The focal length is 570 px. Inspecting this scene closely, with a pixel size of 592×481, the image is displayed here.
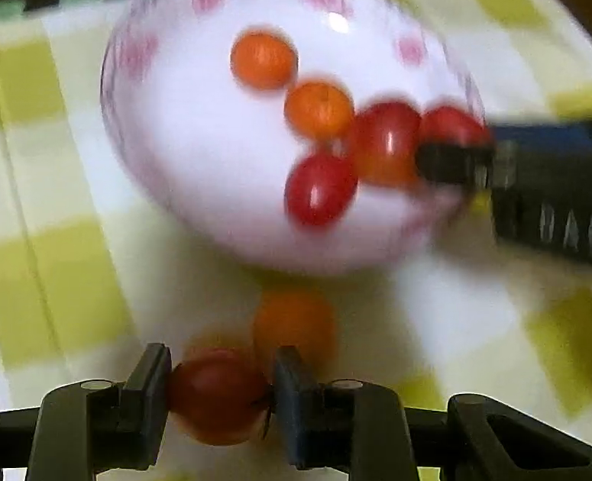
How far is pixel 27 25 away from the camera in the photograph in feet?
0.871

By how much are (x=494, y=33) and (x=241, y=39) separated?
0.185 m

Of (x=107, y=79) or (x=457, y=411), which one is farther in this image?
(x=107, y=79)

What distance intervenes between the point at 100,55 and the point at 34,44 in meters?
0.037

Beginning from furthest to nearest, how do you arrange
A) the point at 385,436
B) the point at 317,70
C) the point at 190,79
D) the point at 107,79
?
the point at 317,70, the point at 190,79, the point at 107,79, the point at 385,436

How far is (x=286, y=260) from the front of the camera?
0.212 m

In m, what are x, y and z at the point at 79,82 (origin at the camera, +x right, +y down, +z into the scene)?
(-0.105, -0.078, 0.259)

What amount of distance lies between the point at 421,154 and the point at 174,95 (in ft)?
0.393

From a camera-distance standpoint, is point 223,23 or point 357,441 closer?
point 357,441

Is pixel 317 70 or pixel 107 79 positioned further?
pixel 317 70

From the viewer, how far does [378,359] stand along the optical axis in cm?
23.5

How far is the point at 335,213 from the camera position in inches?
9.30

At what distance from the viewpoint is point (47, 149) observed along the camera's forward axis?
239 mm

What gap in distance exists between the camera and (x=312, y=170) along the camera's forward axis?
23.1cm

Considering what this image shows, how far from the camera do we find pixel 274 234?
236 mm

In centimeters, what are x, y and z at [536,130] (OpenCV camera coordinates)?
(9.0, -4.0, 19.7)

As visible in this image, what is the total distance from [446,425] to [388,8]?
0.825 feet

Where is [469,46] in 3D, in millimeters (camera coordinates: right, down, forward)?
(111, -120, 334)

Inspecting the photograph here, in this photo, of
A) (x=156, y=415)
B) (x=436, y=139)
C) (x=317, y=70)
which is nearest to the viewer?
(x=156, y=415)

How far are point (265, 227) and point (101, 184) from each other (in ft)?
0.245

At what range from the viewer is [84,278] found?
21.8 centimetres

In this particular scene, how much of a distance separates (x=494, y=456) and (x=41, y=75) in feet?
0.858

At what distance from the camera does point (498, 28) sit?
349 mm
